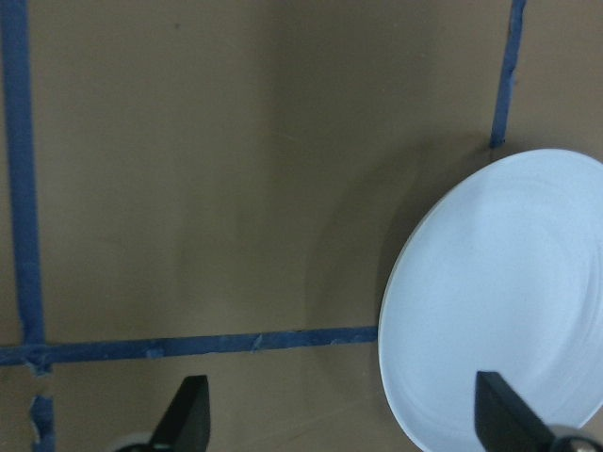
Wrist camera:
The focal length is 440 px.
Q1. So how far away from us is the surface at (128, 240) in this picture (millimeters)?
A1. 207 mm

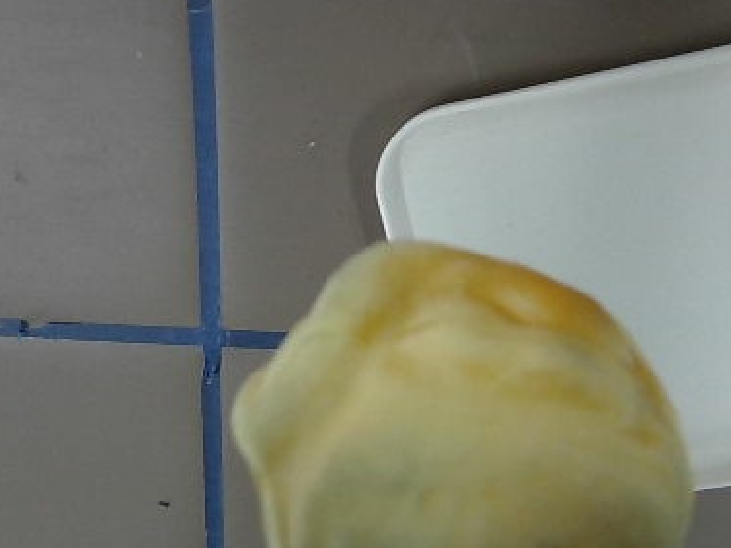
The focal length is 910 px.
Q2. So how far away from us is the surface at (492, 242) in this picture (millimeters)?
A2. 404 mm

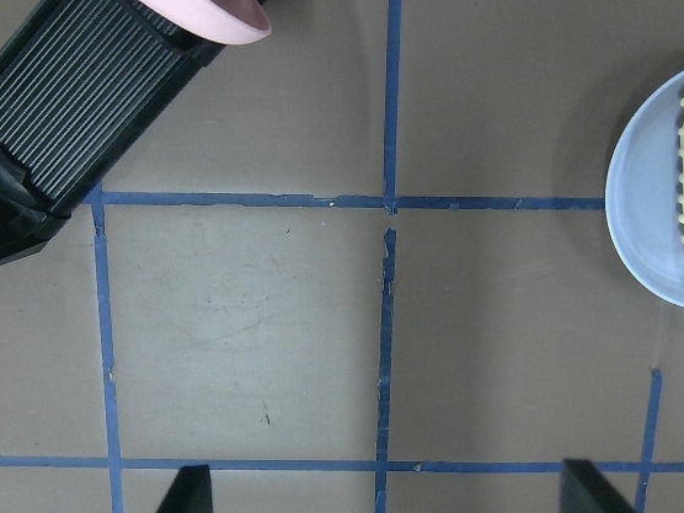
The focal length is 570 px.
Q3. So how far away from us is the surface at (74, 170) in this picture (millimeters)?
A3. 449 mm

